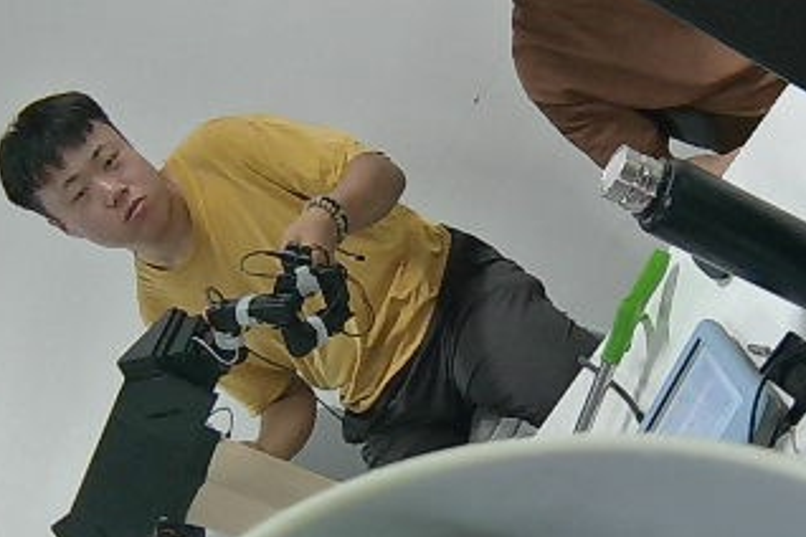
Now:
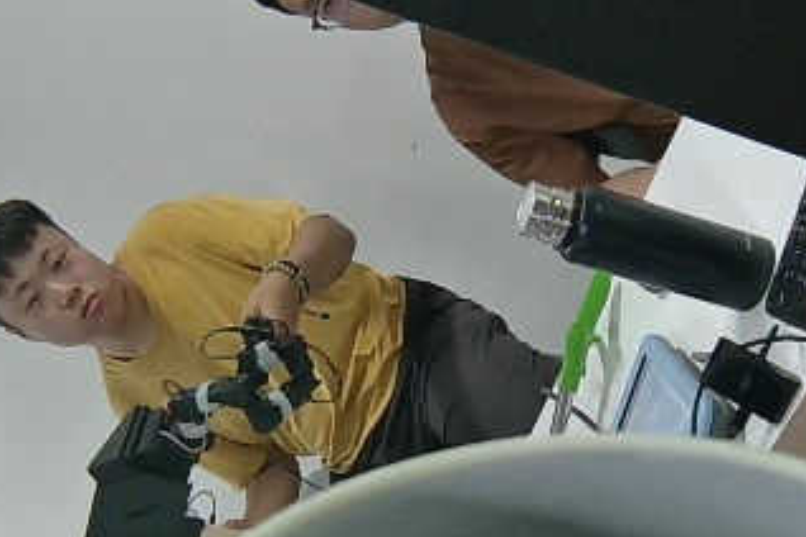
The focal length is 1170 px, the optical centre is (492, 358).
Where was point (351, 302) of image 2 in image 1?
[392, 244]
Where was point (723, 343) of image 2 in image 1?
[791, 337]
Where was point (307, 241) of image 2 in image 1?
[357, 177]
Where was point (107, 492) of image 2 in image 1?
[133, 389]
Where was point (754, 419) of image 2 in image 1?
out of view
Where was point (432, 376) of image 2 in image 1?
[464, 330]
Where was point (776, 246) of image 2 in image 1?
out of view
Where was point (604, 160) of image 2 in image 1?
[672, 143]
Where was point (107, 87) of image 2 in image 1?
out of view
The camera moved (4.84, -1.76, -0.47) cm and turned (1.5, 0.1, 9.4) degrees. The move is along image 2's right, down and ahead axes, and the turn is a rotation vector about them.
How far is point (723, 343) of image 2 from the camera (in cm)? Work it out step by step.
In image 1: (791, 337)
Lens distortion: small
Without the rotation = (791, 337) rotated by (-1.5, -0.1, -9.4) degrees = (784, 319)
Shift in x = 784 − 723 = 61 px
Pixels from centre = 784 − 492 = 292 px
Depth = (focal length × move right − pixels from centre × move ahead) ÷ shift = (1170 × 4.84 − 292 × (-0.47)) ÷ 61 = (5662.8 − (-137.24)) ÷ 61 = 5800.04 ÷ 61 = 95.1 cm
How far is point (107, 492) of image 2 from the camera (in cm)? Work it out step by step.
In image 1: (133, 389)
Lens distortion: small
Without the rotation = (133, 389) rotated by (-1.5, -0.1, -9.4) degrees = (143, 478)
Shift in x = 143 − 107 = 36 px
Pixels from centre = 143 − 492 = -349 px
Depth = (focal length × move right − pixels from centre × move ahead) ÷ shift = (1170 × 4.84 − (-349) × (-0.47)) ÷ 36 = (5662.8 − 164.03) ÷ 36 = 5498.77 ÷ 36 = 152.7 cm
